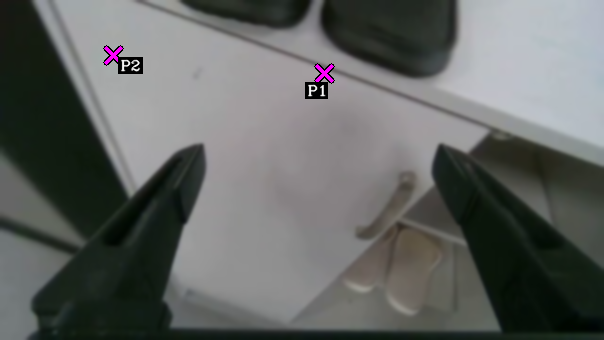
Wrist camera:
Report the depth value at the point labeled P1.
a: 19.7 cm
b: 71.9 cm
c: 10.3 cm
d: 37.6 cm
a: 19.7 cm
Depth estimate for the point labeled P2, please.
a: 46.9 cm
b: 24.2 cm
b: 24.2 cm
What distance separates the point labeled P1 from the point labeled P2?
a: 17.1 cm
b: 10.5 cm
a: 17.1 cm
